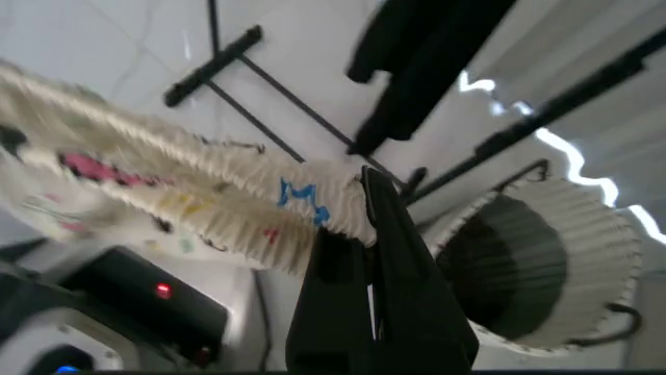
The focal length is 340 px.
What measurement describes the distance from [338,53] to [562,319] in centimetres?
102.1

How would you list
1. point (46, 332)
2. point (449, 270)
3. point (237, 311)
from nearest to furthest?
1. point (46, 332)
2. point (237, 311)
3. point (449, 270)

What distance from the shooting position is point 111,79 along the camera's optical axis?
96.0cm

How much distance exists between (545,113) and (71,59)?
1183 millimetres

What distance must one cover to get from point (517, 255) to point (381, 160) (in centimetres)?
49.6

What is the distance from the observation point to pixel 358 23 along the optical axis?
4.161ft

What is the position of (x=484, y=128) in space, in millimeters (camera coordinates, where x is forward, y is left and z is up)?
(1287, -594, 225)

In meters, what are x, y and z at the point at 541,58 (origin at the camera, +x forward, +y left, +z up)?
(1.124, -0.717, 0.435)

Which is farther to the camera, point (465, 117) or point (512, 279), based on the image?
point (465, 117)

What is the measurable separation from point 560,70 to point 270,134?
987 millimetres

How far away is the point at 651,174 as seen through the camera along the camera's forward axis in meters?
1.223

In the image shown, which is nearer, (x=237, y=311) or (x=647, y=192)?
(x=237, y=311)

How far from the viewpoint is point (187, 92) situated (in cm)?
99.8

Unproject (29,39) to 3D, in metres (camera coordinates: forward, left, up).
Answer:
(0.930, 0.844, 0.415)

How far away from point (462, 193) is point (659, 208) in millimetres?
867

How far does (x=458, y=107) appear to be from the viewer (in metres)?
1.284

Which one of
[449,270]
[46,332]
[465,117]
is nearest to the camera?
[46,332]

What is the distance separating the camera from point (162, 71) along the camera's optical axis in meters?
1.009

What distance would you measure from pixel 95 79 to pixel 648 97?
1698mm

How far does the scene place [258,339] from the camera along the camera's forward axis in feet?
2.127

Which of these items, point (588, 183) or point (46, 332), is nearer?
point (46, 332)

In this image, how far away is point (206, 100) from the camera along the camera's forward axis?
1019 millimetres

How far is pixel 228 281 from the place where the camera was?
660 mm
